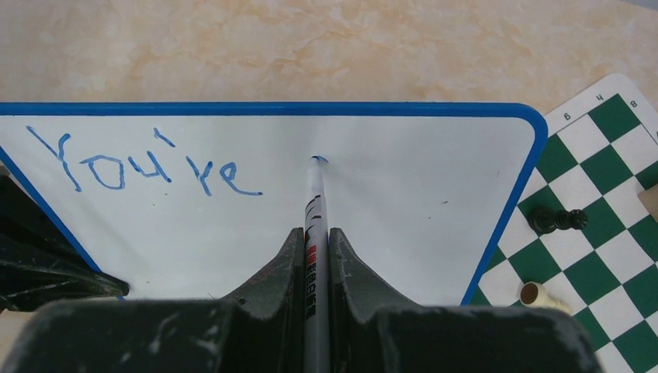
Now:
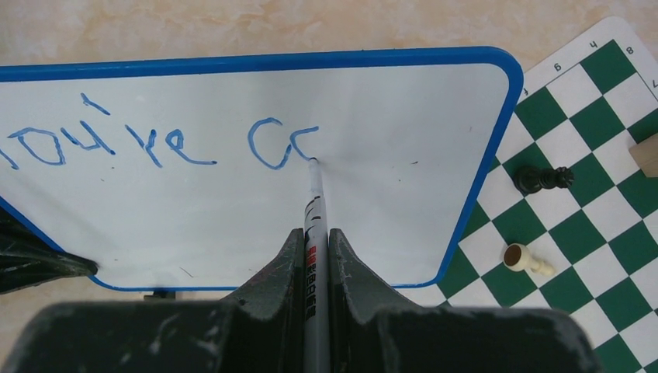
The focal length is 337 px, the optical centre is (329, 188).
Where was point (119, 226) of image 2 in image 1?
[158, 249]
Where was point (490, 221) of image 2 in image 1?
[506, 259]
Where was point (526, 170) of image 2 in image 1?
[540, 211]
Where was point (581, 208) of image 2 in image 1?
[594, 250]
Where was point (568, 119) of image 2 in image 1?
[578, 164]
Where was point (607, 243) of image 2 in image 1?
[621, 285]
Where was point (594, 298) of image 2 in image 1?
[611, 341]
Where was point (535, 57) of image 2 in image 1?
[546, 107]
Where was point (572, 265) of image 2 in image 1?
[587, 306]
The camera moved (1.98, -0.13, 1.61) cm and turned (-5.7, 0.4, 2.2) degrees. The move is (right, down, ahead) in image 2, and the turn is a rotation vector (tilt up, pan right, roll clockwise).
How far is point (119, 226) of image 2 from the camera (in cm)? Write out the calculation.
Match in image 1: (158, 249)
Lens distortion: small
Without the rotation = (158, 249) rotated by (5.7, -0.4, -2.2) degrees = (159, 221)
Parallax in x = 159 - 119 = 40 px
Pixels from centre = 159 - 329 = -170 px
Depth = (focal length · move right - pixels from centre · move ahead) / parallax = (337 · 1.98 - (-170) · 1.61) / 40 = (667.26 - (-273.7)) / 40 = 940.96 / 40 = 23.5 cm
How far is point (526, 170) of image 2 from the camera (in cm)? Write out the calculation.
Match in image 1: (540, 211)
Lens distortion: small
Without the rotation = (540, 211) rotated by (5.7, -0.4, -2.2) degrees = (537, 169)
Parallax in x = 537 - 526 = 11 px
Pixels from centre = 537 - 329 = 208 px
Depth = (focal length · move right - pixels from centre · move ahead) / parallax = (337 · 1.98 - 208 · 1.61) / 11 = (667.26 - 334.88) / 11 = 332.38 / 11 = 30.2 cm
